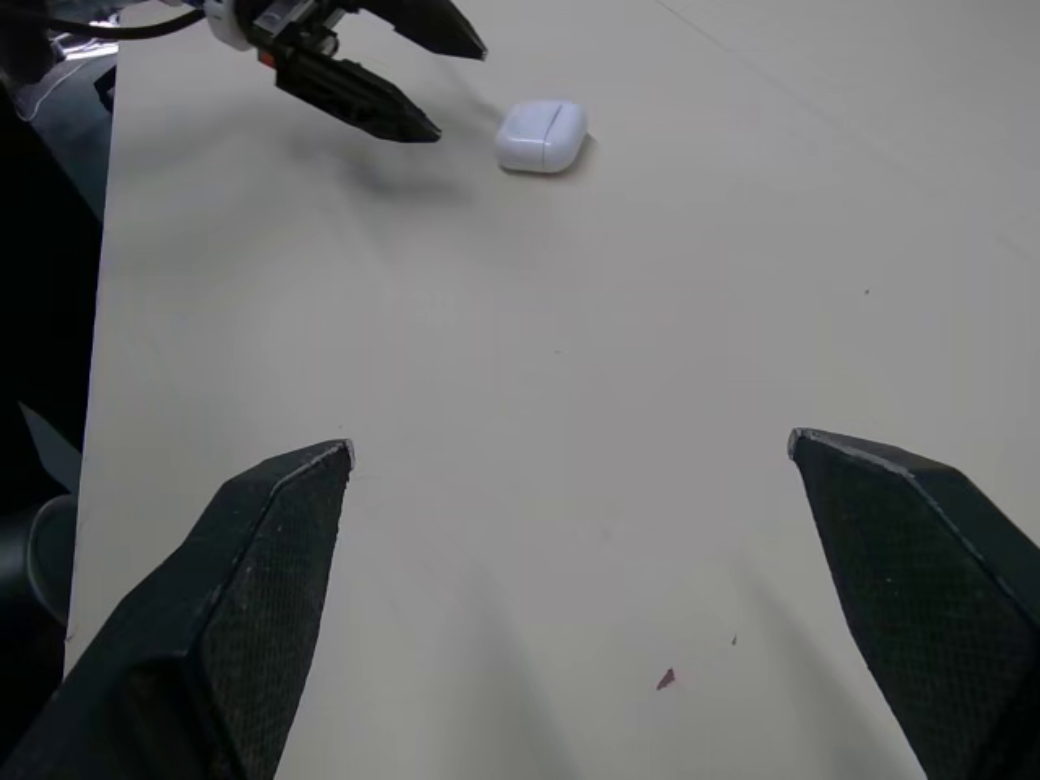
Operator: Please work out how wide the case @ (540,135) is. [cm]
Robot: approximately 5 centimetres
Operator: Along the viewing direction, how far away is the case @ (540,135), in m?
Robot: approximately 0.32 metres
